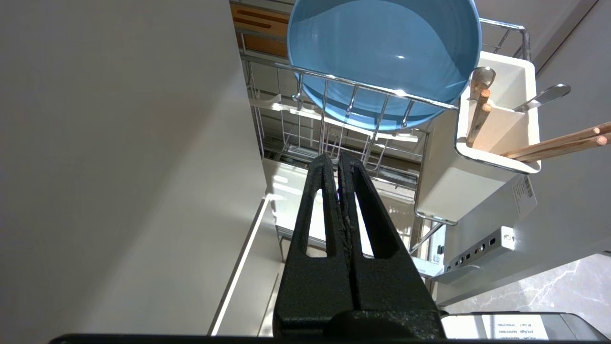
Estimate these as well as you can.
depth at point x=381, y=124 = 0.406 m
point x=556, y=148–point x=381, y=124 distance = 0.188 m
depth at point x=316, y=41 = 0.390 m
